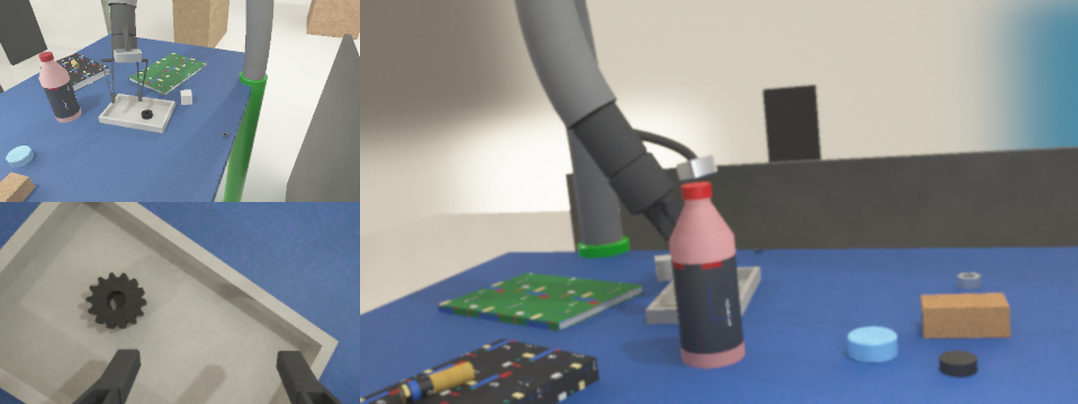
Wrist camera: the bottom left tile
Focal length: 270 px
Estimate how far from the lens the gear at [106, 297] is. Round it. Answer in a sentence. Measured from the camera, the gear at [106, 297] is 0.15 m away.
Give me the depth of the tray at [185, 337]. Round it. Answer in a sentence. In camera coordinates, the tray at [185, 337] has a depth of 0.16 m.
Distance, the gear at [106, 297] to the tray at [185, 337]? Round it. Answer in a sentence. The distance separating the gear at [106, 297] and the tray at [185, 337] is roughly 0.05 m.
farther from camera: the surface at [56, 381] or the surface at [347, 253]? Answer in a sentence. Comparing the surface at [347, 253] and the surface at [56, 381], the more distant object is the surface at [347, 253].
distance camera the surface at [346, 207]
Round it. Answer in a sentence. The range from the camera to the surface at [346, 207] is 0.18 m.
